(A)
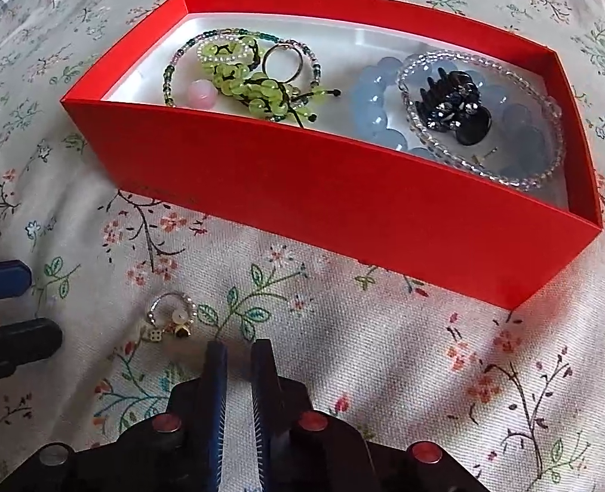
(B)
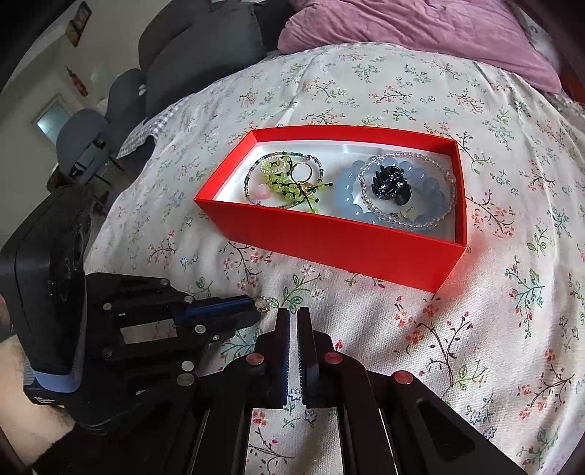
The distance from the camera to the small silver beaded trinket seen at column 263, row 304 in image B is 0.161m.
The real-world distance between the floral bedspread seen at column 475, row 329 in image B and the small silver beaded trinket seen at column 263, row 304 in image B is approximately 0.147m.
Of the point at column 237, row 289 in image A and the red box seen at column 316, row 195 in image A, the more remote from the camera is the point at column 237, row 289 in image A.
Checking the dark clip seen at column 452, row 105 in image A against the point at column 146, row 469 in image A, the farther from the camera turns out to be the dark clip seen at column 452, row 105 in image A.
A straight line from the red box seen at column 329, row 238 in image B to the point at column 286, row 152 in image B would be 0.095m long.
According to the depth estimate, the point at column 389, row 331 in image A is 0.119m from the camera.
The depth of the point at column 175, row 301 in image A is 0.130m.
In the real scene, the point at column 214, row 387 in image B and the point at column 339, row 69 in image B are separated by 0.417m, point to point.
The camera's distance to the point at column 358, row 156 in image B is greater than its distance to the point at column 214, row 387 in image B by 0.083m.
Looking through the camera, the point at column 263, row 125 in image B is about 0.279m away.
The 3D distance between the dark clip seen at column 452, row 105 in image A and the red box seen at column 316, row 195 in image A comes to 0.055m.
